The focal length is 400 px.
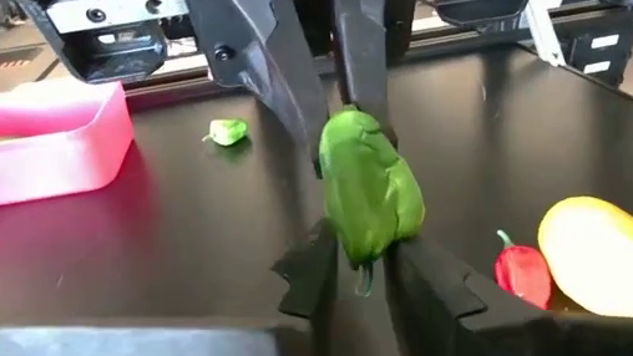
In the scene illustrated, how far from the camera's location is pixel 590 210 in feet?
0.725

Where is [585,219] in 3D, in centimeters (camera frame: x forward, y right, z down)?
(22.0, 15.0, 2.3)

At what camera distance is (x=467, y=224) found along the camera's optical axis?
0.297 m

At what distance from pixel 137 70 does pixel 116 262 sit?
0.666 feet

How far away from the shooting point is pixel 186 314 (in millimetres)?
260

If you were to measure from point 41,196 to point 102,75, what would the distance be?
291 millimetres

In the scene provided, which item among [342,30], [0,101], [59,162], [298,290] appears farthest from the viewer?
[0,101]

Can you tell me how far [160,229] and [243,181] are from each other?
0.083m

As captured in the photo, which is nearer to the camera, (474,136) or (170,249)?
(170,249)

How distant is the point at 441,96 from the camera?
47.3cm

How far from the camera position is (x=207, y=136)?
0.450 m

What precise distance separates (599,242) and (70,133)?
1.276ft

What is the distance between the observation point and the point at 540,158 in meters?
0.355

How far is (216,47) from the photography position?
139mm

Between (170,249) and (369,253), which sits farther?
(170,249)

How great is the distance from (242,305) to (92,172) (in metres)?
0.211

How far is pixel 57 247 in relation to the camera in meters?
0.326

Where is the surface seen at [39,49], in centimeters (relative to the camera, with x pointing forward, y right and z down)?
(360.9, -247.4, -115.3)

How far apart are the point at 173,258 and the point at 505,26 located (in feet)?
1.802

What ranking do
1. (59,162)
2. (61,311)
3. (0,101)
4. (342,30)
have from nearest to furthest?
(342,30)
(61,311)
(59,162)
(0,101)

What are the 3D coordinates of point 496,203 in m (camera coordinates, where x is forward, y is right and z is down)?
(0.313, 0.142, 0.020)

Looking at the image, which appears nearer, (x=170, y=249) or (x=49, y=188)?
(x=170, y=249)

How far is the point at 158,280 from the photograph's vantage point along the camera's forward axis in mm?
285
